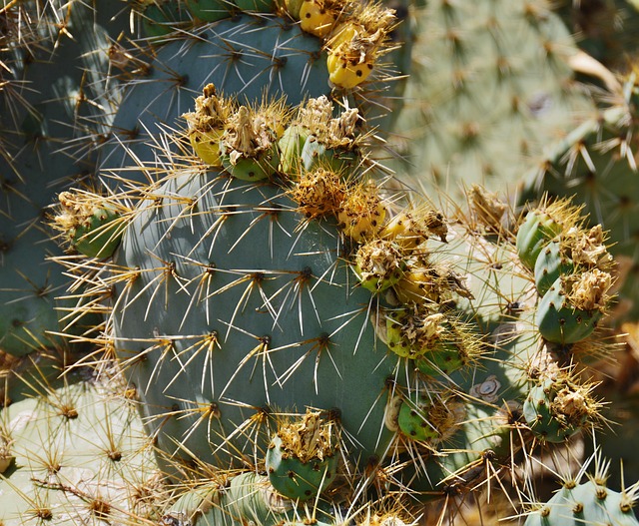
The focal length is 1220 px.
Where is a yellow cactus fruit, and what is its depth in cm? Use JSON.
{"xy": [208, 125], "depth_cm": 75.2}
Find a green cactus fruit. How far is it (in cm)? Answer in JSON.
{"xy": [304, 457], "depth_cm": 71.5}
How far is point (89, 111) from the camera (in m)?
0.948
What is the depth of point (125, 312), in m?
0.821
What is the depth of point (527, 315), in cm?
80.0
